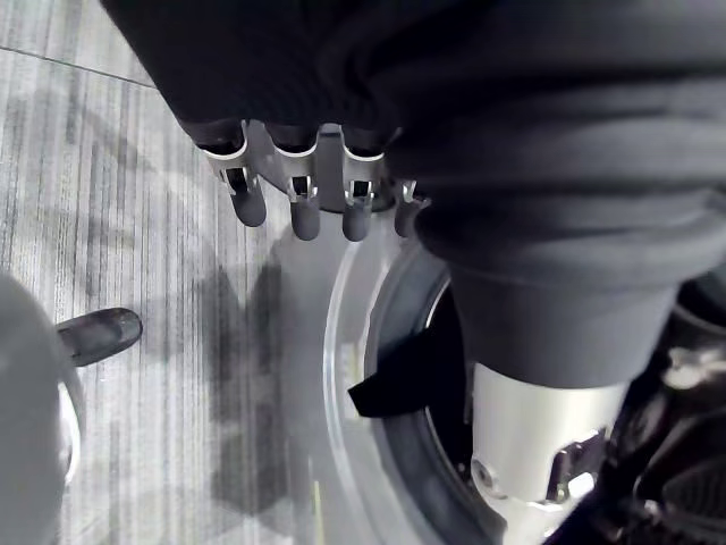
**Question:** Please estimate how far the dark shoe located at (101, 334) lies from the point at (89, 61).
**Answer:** Approximately 41.7 centimetres.

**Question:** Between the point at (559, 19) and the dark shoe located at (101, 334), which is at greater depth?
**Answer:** The dark shoe located at (101, 334).

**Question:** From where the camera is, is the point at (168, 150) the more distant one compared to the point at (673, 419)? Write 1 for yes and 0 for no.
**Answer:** 1

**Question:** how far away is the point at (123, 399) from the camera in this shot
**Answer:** Approximately 48.2 centimetres.

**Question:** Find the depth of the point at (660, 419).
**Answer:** Approximately 17.3 centimetres.

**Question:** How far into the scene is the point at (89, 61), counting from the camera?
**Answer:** Approximately 51.2 centimetres.

